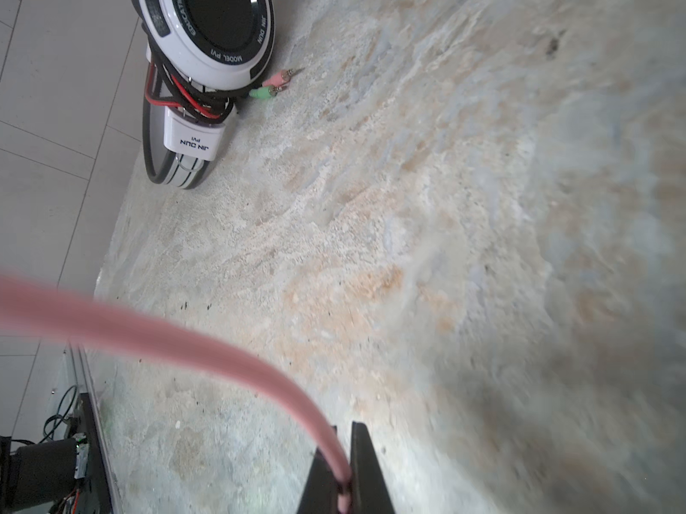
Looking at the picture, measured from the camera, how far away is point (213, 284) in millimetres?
263

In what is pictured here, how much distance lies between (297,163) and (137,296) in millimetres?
308

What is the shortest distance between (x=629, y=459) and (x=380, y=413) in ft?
0.29

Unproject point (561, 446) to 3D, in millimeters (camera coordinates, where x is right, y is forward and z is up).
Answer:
(74, 93, -60)

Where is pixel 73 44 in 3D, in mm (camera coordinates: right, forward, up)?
(-424, 482, 314)

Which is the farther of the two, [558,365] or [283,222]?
[283,222]

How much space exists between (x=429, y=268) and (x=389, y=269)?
0.071 ft

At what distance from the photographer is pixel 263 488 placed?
17.2 cm

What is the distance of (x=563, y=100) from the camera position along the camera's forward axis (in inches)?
4.66

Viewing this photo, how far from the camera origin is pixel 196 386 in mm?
246

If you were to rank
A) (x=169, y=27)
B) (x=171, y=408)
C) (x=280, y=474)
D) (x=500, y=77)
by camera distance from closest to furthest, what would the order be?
(x=500, y=77) < (x=280, y=474) < (x=169, y=27) < (x=171, y=408)

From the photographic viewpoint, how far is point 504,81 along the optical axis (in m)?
0.14

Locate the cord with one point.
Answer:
[172, 333]

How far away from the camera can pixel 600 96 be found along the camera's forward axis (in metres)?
0.11

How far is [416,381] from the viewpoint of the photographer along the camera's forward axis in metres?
0.13

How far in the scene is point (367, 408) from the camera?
14.1cm

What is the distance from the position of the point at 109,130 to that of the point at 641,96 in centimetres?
69.3

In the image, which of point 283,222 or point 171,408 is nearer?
point 283,222
